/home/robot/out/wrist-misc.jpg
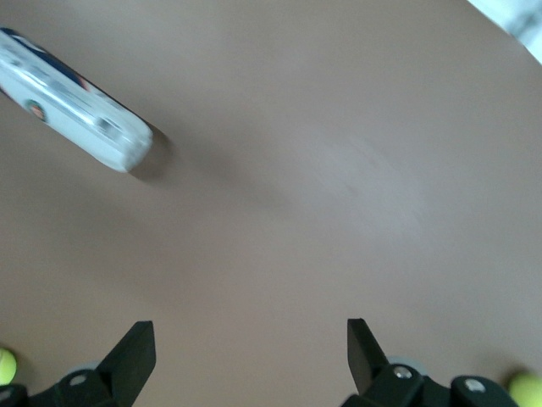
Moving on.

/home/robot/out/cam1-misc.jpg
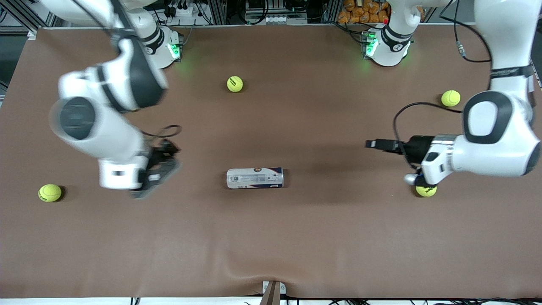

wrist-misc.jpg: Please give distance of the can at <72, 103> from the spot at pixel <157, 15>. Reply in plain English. I get 162 mm.
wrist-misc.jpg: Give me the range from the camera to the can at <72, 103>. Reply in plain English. It's 390 mm away.
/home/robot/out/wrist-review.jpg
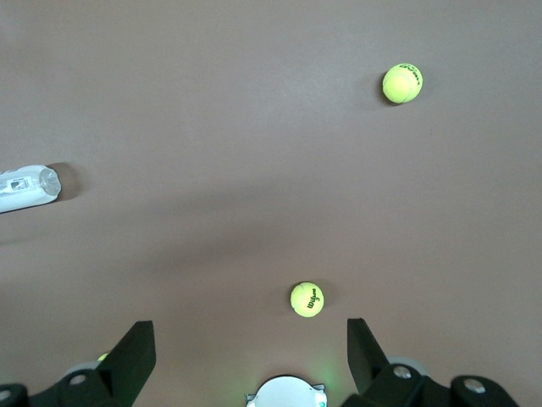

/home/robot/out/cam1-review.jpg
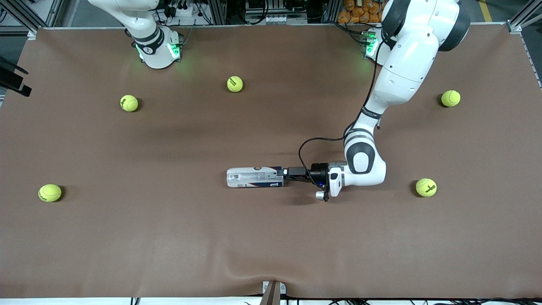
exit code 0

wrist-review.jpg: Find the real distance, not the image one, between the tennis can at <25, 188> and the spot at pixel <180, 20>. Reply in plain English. Around 419 mm.
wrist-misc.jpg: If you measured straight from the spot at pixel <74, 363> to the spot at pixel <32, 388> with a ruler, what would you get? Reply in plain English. Best guess: 91 mm.
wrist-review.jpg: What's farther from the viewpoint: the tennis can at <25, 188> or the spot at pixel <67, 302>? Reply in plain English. My answer is the spot at pixel <67, 302>.
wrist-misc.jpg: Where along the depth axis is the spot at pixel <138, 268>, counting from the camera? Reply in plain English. Maybe 505 mm.
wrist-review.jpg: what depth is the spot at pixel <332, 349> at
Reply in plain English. It's roughly 747 mm from the lens.
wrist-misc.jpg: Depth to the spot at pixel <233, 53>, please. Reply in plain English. I'd say 440 mm.
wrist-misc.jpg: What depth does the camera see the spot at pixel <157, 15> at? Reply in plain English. 432 mm.
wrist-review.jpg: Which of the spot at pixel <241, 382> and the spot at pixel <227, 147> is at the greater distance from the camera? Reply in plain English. The more distant is the spot at pixel <241, 382>.
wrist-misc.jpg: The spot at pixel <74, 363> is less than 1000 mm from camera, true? Yes.
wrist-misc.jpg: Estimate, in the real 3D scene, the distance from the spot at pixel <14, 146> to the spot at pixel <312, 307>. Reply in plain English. It's about 502 mm.
